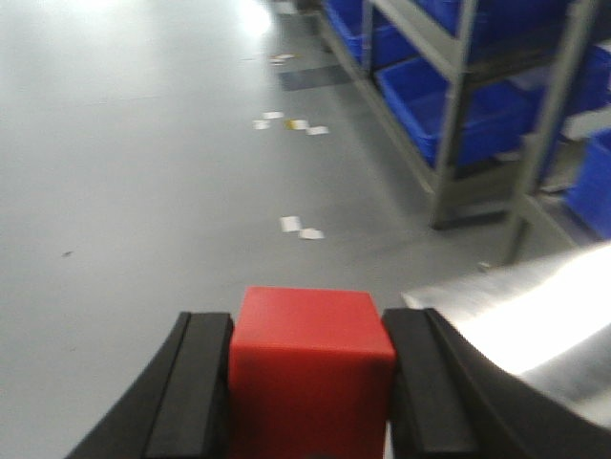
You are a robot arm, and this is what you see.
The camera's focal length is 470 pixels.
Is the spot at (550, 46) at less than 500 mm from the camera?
No.
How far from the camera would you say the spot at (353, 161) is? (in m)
Somewhere near 1.729 m.
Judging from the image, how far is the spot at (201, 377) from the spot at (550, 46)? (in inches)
It comes to 53.6 in.
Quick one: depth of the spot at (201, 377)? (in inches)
It's about 3.4 in away.
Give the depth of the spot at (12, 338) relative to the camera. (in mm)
Somewhere near 1252 mm.
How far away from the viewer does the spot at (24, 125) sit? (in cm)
Roughly 196.5 cm.
